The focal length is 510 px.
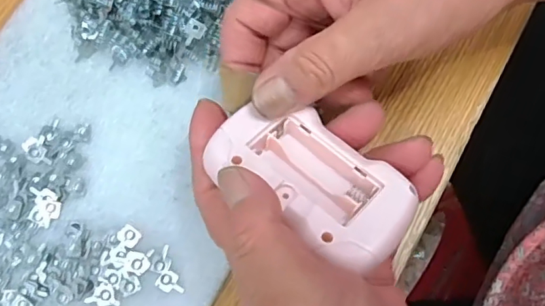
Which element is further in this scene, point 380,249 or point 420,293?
point 420,293

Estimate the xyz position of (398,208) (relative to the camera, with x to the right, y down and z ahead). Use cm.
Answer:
(4.9, 2.2, 19.8)

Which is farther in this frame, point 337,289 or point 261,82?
point 261,82

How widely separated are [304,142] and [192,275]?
0.090m

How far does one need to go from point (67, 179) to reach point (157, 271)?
0.231 feet

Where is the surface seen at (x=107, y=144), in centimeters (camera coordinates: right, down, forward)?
(-9.0, -0.4, 27.8)

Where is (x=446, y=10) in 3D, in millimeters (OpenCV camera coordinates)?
(64, -53, 187)

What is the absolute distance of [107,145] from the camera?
277mm

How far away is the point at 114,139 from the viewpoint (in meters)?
0.278

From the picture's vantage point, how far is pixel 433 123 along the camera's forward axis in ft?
0.930

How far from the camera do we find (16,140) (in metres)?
0.280

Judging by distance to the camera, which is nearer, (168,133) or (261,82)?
(261,82)

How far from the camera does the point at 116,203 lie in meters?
0.266

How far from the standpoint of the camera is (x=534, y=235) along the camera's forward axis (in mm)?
311

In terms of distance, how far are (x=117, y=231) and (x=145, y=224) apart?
1.5cm

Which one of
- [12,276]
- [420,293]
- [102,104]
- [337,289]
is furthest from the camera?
[420,293]

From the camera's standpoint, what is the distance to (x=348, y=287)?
17.3 centimetres

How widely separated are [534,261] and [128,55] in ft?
0.912

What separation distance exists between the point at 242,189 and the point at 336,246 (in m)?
0.041

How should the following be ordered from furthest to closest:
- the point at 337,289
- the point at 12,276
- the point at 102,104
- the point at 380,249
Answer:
the point at 102,104, the point at 12,276, the point at 380,249, the point at 337,289

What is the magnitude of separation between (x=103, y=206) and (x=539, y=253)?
0.871ft

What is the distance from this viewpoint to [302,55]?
0.661ft

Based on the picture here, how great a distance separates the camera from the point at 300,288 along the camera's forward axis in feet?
0.550
